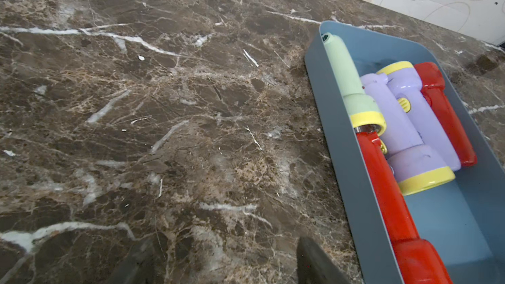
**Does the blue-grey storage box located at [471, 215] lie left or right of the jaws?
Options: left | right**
right

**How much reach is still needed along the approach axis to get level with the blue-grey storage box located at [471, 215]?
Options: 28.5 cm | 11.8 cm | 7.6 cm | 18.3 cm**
11.8 cm

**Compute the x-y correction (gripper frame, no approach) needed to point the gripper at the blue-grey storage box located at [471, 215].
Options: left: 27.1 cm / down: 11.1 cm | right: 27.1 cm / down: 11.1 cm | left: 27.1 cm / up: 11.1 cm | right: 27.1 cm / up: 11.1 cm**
right: 27.1 cm / down: 11.1 cm

